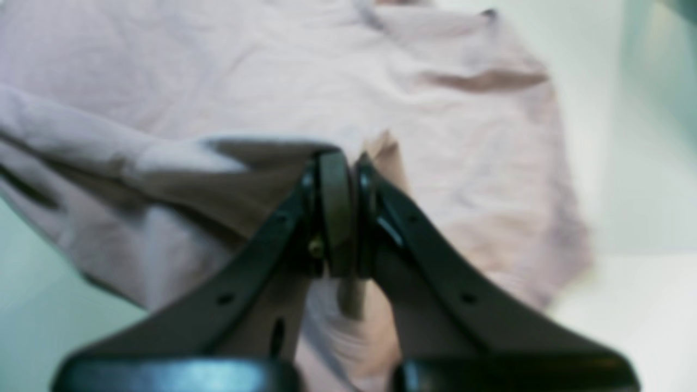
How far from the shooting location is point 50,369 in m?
0.17

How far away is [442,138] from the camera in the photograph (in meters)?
0.23

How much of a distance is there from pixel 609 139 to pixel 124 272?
358mm

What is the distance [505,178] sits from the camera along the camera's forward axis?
21.9 centimetres

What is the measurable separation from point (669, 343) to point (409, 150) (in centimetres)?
20.2

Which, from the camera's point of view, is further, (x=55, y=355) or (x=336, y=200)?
(x=55, y=355)

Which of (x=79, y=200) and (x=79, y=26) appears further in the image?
(x=79, y=26)

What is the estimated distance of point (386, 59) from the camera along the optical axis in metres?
0.26

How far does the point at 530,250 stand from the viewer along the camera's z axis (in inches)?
7.83

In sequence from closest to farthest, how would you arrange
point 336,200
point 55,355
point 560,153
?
point 336,200 < point 55,355 < point 560,153

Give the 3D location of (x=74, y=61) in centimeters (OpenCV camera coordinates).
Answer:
(-23.7, -11.7, 25.3)

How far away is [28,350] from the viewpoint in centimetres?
17.0

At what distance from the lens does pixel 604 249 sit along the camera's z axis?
0.20 m

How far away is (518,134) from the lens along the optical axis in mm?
236

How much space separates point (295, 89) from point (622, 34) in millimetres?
320

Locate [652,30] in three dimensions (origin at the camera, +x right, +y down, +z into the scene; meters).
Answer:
(0.301, -0.166, 0.290)

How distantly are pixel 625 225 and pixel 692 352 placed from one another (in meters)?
0.08

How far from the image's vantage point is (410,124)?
0.24m

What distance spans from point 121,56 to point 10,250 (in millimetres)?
171

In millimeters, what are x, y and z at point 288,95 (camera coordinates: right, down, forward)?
(-50, -84, 246)

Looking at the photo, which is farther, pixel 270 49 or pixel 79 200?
pixel 270 49

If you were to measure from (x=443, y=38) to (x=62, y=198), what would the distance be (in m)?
0.31

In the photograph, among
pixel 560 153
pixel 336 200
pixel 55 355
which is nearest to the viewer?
pixel 336 200
